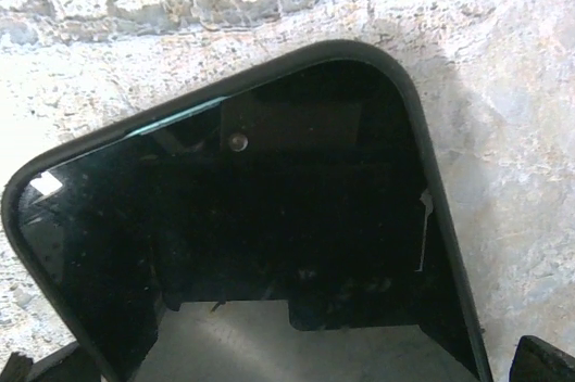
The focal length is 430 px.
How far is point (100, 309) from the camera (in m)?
0.088
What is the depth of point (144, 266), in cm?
8.6
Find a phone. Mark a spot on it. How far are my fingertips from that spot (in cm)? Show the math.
Where the fingertips would meet: at (306, 359), depth ~ 9.5 cm
Phone: at (244, 244), depth ~ 8.5 cm
Forward = object depth - fingertip depth = 8.5 - 9.5 = -1.0 cm
Right of the fingertips ~ -1.3 cm
Down from the fingertips ~ -2.7 cm
Distance = sqrt(forward**2 + right**2 + down**2) = sqrt((-1.0)**2 + (-1.3)**2 + (-2.7)**2) = 3.2 cm
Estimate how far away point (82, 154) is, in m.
0.077
